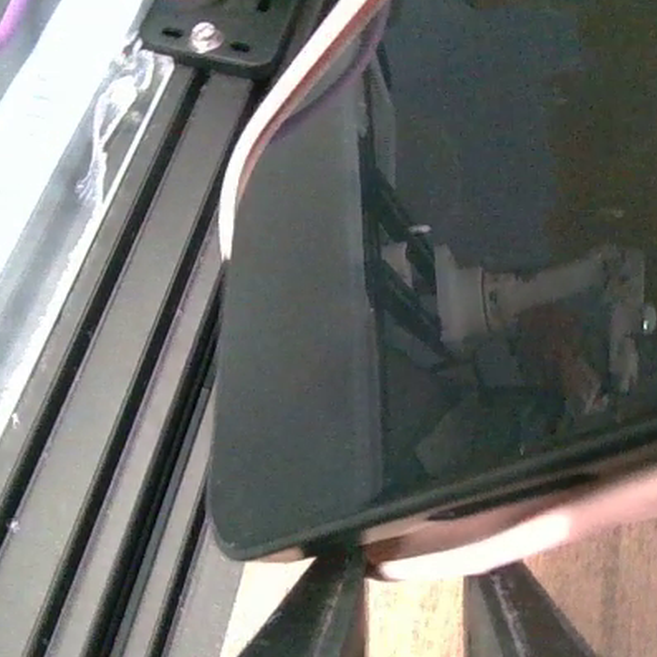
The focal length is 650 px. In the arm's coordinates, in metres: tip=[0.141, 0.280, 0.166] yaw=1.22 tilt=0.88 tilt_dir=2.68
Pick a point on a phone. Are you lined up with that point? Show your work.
Phone: at (593, 268)
Going straight down, the gripper lands at: (418, 575)
Gap right in the picture ≈ 0.011 m
Gap up in the picture ≈ 0.024 m
Picture right, in the arm's axes = (cos(yaw), sin(yaw)) = (cos(1.22), sin(1.22)) = (0.344, 0.939)
Picture up, in the arm's axes = (-sin(yaw), cos(yaw)) = (-0.939, 0.344)
Move = gap right · picture right + gap up · picture up = 0.011 · (0.344, 0.939) + 0.024 · (-0.939, 0.344) = (-0.019, 0.019) m
Goal = tip + move = (0.141, 0.280) + (-0.019, 0.019) = (0.122, 0.299) m
Length of the move = √((-0.019)² + 0.019²) = 0.027 m
Lined up (within 0.02 m)? 0.027 ≥ 0.02, so no
